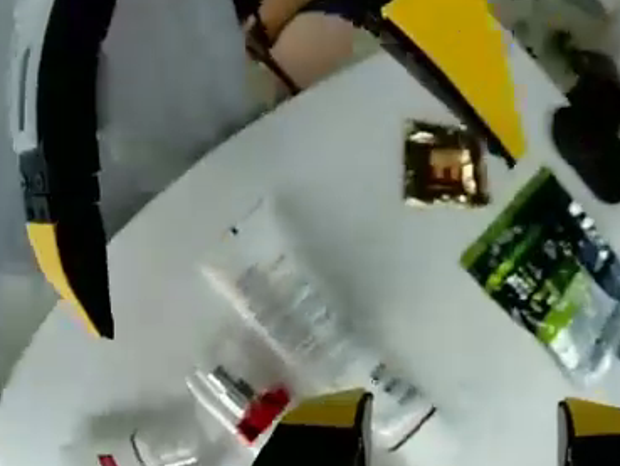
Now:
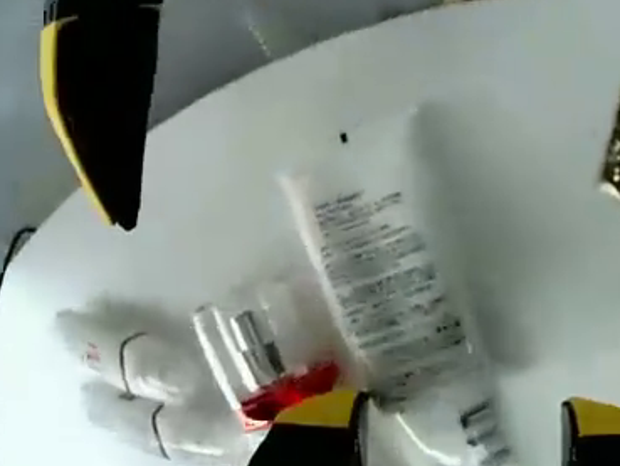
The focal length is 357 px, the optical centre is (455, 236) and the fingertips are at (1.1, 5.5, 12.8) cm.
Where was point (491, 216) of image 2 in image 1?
[341, 248]
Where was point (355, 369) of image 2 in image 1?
[297, 379]
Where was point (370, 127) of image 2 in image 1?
[249, 218]
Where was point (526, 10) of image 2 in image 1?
[324, 98]
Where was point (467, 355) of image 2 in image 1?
[359, 336]
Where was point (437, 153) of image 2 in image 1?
[295, 222]
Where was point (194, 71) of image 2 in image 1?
[110, 209]
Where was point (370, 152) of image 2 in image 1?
[255, 234]
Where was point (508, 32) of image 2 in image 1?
[315, 122]
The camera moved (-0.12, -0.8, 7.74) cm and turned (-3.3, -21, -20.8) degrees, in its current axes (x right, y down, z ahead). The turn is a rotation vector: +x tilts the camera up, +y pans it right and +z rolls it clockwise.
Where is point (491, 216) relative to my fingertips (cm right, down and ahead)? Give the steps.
In image 1: (341, 248)
Lens distortion: too large to triangulate
Estimated depth ≈ 14.4 cm
Right of the camera = (x − centre x) × depth ÷ focal length = (491 − 455) × 14.4 ÷ 357 = 1.5 cm
Down from the camera = (y − centre y) × depth ÷ focal length = (216 − 236) × 14.4 ÷ 357 = -0.8 cm
From the fingertips = (right, down, depth) − fingertips = (1.5, -0.8, 14.4) − (1.1, 5.5, 12.8) = (0.4, -6.3, 1.6) cm
Is that point where the fingertips would close? no
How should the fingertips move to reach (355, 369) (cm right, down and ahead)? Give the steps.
In image 1: (297, 379)
Lens distortion: significant, but it mostly cancels in the depth
With the camera's turn undone = (297, 379) rotated by (3.3, 21, 20.8) degrees = (405, 307)
Disparity in y = 307 − 369 = -62 px
Pixels from centre = 307 − 236 = 71 px
Depth = (focal length × move down − pixels from centre × move ahead) ÷ disparity = (357 × (-0.8) − 71 × 7.74) ÷ (-62) = (-285.6 − 549.54) ÷ (-62) = -835.14 ÷ (-62) = 13.5 cm
Right of the camera ≈ -4.1 cm
Down from the camera ≈ 5.4 cm
From the fingertips = (right, down, depth) − fingertips = (-4.1, 5.4, 13.5) − (1.1, 5.5, 12.8) = (-5.2, -0.1, 0.7) cm
Is that point where the fingertips would close? no
